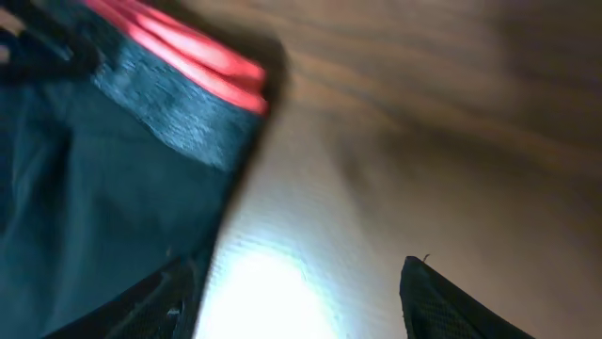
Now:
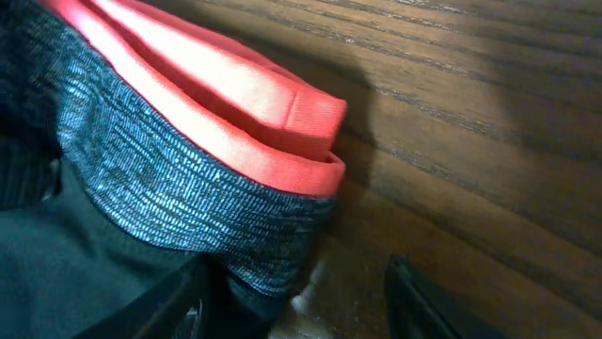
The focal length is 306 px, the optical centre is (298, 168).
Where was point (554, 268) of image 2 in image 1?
[362, 91]
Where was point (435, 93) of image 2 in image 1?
[308, 13]
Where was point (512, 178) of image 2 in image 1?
[344, 52]
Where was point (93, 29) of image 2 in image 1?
out of view
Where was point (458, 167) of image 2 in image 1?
[320, 50]
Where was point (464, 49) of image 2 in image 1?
out of view
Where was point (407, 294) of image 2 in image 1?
on the gripper
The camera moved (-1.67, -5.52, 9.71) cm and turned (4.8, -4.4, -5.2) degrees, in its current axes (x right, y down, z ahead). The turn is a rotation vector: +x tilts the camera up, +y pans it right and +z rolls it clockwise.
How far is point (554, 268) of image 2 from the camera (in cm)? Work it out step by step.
Match in image 1: (362, 91)
Lens distortion: small
With the camera's turn undone = (362, 91) rotated by (-4.8, 4.4, 5.2) degrees = (391, 124)
Disparity in x = 391 - 554 = -163 px
Pixels from centre = 391 - 298 = 93 px
Depth = (focal length * move right - pixels from centre * move ahead) / disparity = (306 * (-1.67) - 93 * 9.71) / (-163) = (-511.02 - 903.03) / (-163) = -1414.05 / (-163) = 8.7 cm
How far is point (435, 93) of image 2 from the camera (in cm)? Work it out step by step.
Match in image 1: (308, 13)
Lens distortion: small
With the camera's turn undone = (308, 13) rotated by (-4.8, 4.4, 5.2) degrees = (343, 46)
Disparity in x = 343 - 435 = -92 px
Pixels from centre = 343 - 298 = 45 px
Depth = (focal length * move right - pixels from centre * move ahead) / disparity = (306 * (-1.67) - 45 * 9.71) / (-92) = (-511.02 - 436.95) / (-92) = -947.97 / (-92) = 10.3 cm
